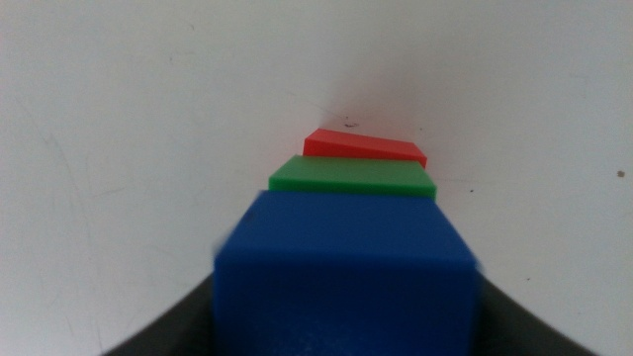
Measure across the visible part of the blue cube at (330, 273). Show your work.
True span ≈ 5.0 cm
Opposite edges: (214, 273), (478, 273)
Span in pixels = 478 - 214 = 264 px
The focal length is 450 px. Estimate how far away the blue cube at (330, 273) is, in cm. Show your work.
Depth = focal length × true span / span in pixels = 450 × 5.0 / 264 = 8.5 cm
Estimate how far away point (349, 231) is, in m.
0.096
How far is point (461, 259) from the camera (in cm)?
8.5
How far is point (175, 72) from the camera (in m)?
0.227
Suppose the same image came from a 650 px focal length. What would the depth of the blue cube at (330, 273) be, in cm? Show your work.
Depth = focal length × true span / span in pixels = 650 × 5.0 / 264 = 12.3 cm
